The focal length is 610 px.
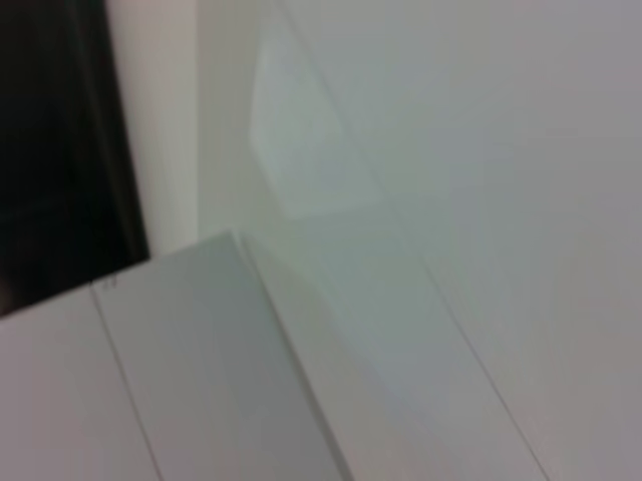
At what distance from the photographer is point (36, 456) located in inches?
50.65

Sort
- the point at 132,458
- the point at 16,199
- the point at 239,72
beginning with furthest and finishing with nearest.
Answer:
the point at 16,199, the point at 132,458, the point at 239,72

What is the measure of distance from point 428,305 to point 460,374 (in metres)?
0.086

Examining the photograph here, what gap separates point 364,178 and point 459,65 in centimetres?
25.2

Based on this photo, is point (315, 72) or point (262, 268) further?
point (262, 268)

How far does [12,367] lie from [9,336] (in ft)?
0.226

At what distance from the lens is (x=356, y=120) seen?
0.717m

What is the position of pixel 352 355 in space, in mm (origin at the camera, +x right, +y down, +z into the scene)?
(42, 190, 1022)

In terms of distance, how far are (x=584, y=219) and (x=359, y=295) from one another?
1.584ft

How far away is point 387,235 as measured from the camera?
2.436 feet

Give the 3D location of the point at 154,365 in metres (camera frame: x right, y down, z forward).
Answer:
(-0.384, 0.273, 1.360)

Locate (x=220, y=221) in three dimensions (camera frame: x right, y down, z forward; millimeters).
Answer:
(-288, -56, 1631)

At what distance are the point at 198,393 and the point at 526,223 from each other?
1.019 m

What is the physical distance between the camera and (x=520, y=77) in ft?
1.497

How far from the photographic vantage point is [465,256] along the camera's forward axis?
60.1cm

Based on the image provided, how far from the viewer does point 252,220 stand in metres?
1.326

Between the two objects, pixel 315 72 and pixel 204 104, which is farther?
pixel 204 104

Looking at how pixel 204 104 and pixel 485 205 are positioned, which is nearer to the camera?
pixel 485 205

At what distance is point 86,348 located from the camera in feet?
4.457

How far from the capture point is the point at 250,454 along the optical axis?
4.326 feet

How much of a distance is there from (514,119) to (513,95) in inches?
0.73

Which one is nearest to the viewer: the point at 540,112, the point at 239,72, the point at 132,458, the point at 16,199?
the point at 540,112

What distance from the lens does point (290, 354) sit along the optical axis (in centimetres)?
138.7
